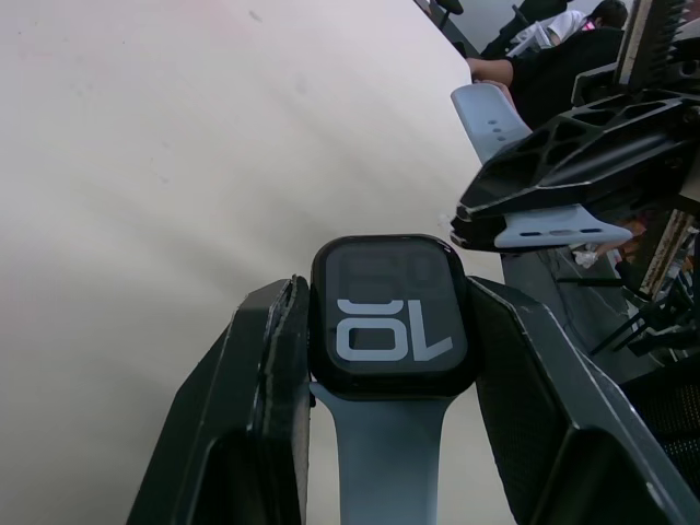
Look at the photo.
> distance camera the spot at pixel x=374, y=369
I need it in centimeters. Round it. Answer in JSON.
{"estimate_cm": 8}
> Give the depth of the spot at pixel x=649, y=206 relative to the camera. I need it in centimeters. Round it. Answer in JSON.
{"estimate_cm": 12}
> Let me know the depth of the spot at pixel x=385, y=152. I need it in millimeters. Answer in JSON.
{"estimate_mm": 272}
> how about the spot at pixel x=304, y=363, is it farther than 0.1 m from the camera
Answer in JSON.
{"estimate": false}
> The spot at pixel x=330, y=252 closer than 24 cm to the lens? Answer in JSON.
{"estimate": true}
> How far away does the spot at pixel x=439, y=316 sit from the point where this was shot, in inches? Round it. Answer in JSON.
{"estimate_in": 4}
